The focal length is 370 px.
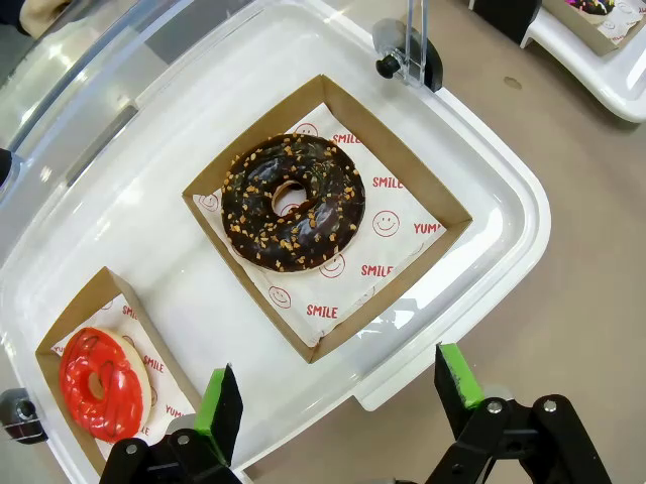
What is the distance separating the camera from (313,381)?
0.752 ft

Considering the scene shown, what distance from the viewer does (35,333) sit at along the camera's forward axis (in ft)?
0.902

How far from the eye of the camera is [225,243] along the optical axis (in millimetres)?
230

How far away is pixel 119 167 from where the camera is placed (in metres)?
0.286

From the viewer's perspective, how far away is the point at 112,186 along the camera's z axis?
0.285m

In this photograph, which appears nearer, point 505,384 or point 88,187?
point 505,384

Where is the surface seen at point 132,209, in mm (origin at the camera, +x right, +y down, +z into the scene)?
(-158, -31, 277)

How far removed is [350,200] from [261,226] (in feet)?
0.182

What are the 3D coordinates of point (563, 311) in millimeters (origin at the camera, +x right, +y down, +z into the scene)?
(173, 46, 219)

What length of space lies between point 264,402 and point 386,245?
13.6 cm

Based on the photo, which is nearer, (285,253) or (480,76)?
(285,253)

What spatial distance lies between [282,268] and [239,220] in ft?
0.129

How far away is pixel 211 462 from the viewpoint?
7.9cm

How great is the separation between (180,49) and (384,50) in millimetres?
169

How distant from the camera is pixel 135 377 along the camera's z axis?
22.9 cm

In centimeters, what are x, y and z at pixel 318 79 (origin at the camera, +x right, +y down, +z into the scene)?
(-0.2, -11.6, 23.5)

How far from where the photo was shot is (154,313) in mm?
259

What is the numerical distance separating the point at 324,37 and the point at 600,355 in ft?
1.087

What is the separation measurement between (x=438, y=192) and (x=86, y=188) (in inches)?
11.76

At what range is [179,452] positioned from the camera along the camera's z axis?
0.082m

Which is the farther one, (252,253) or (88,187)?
(88,187)
